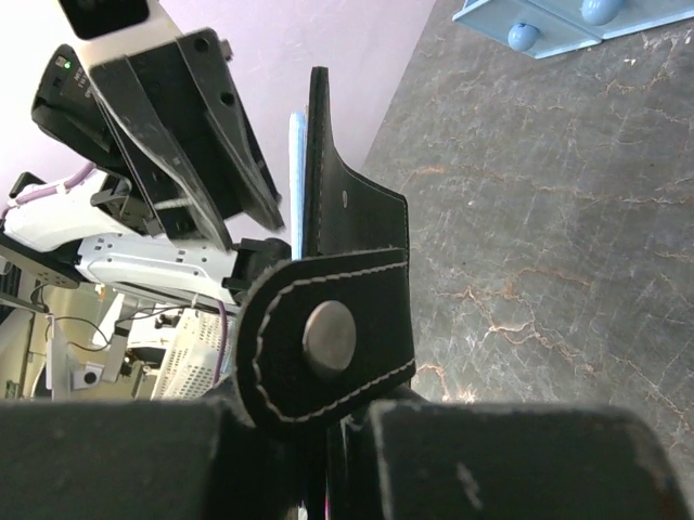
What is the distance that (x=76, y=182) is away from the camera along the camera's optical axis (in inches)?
17.06

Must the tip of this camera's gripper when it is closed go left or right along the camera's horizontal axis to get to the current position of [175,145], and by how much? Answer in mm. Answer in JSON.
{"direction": "left", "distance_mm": 72}

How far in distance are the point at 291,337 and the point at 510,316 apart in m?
0.27

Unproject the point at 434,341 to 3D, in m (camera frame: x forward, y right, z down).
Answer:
(0.384, 0.070, 0.066)

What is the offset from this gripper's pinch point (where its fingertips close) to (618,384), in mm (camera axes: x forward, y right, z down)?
(74, 136, 40)

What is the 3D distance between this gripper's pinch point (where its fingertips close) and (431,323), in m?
0.26

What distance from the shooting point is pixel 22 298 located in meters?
0.80

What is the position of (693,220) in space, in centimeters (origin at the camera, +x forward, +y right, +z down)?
(21.5, 15.2, -1.7)

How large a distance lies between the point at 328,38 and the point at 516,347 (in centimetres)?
60.8

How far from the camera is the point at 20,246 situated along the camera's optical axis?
501 mm

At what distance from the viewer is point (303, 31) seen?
72.2 cm

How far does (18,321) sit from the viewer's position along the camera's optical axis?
5081 millimetres

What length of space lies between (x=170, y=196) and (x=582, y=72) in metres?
0.27

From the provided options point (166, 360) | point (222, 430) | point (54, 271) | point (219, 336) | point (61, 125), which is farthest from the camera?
point (166, 360)

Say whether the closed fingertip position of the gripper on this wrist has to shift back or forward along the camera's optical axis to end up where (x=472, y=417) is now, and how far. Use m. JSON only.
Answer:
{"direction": "back", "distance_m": 0.115}

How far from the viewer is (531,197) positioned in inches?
12.82

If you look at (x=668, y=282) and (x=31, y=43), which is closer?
(x=668, y=282)

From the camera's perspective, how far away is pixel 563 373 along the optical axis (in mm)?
255

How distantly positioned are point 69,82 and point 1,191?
23.95 inches

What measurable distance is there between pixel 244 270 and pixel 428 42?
388 mm

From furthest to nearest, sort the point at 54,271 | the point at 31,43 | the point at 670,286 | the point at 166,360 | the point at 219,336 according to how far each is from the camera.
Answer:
1. the point at 166,360
2. the point at 219,336
3. the point at 31,43
4. the point at 54,271
5. the point at 670,286

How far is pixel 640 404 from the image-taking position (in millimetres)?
210

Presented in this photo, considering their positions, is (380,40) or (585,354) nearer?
(585,354)

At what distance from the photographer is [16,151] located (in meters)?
0.72

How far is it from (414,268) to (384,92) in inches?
16.72

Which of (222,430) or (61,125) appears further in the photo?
(61,125)

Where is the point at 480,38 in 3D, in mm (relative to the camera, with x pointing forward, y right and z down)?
(480, 134, -223)
